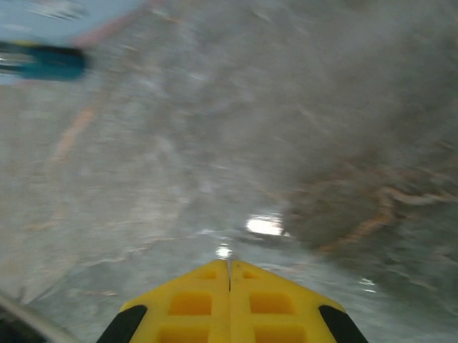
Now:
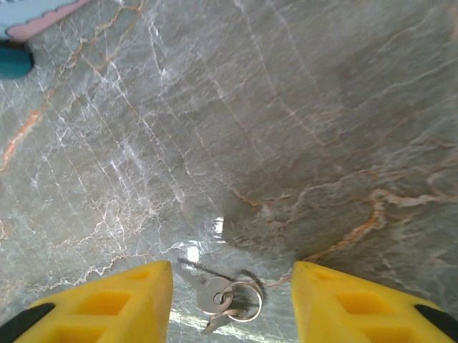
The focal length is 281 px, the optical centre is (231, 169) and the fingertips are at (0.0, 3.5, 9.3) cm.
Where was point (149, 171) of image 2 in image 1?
[182, 163]
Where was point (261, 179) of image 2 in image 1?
[280, 174]
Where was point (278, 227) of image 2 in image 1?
[294, 219]
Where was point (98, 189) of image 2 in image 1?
[137, 178]
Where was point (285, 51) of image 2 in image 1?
[302, 57]
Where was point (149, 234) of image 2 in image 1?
[180, 220]
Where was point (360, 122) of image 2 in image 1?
[369, 124]
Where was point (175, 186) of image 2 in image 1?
[204, 178]
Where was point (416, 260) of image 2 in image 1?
[422, 256]
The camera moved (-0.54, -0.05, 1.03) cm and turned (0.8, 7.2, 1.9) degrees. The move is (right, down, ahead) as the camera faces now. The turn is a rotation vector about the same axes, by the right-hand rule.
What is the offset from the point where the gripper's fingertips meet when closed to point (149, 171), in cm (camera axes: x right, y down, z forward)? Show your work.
Same point in image 1: (182, 163)
Lens distortion: small
With the camera's turn undone = (182, 163) rotated by (-0.8, -7.2, -1.9) degrees = (145, 169)
Parallax in x = 145 − 149 = -4 px, too small to triangulate
Depth ≈ 11.3 cm
Right of the camera = (x − centre x) × depth / focal length = (149 − 231) × 11.3 / 281 = -3.3 cm
Down from the camera = (y − centre y) × depth / focal length = (171 − 169) × 11.3 / 281 = 0.1 cm
Offset = (right, down, depth) − fingertips = (-3.3, 0.1, 11.3) − (0.0, 3.5, 9.3) = (-3.3, -3.4, 2.0) cm
If I closed now, would that point be between the fingertips? no
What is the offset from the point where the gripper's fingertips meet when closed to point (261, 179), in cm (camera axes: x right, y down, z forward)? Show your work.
Same point in image 1: (280, 174)
Lens distortion: small
With the camera's turn undone = (280, 174) rotated by (-0.8, -7.2, -1.9) degrees = (244, 177)
Parallax in x = 244 − 261 = -17 px
Pixels from centre = 244 − 231 = 13 px
Depth = (focal length × move right − pixels from centre × move ahead) / parallax = (281 × (-0.54) − 13 × 1.03) / (-17) = (-151.74 − 13.39) / (-17) = -165.13 / (-17) = 9.7 cm
Right of the camera = (x − centre x) × depth / focal length = (261 − 231) × 9.7 / 281 = 1.0 cm
Down from the camera = (y − centre y) × depth / focal length = (179 − 169) × 9.7 / 281 = 0.3 cm
Offset = (right, down, depth) − fingertips = (1.0, 0.3, 9.7) − (0.0, 3.5, 9.3) = (1.0, -3.2, 0.4) cm
If I closed now, would that point be between the fingertips? no
